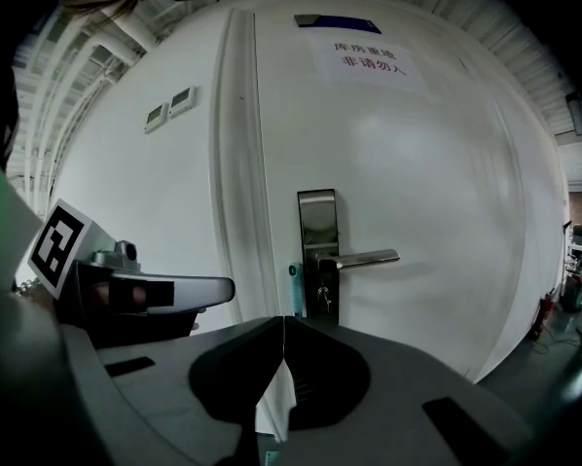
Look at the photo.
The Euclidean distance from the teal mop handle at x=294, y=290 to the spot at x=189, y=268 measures 272 mm.
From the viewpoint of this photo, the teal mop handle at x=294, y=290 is 292 mm away.
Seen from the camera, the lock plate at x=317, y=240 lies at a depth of 276 mm.
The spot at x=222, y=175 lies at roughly 270 mm from the camera.
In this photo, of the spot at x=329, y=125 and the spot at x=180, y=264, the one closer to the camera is the spot at x=329, y=125.
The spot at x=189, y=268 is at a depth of 324 mm.
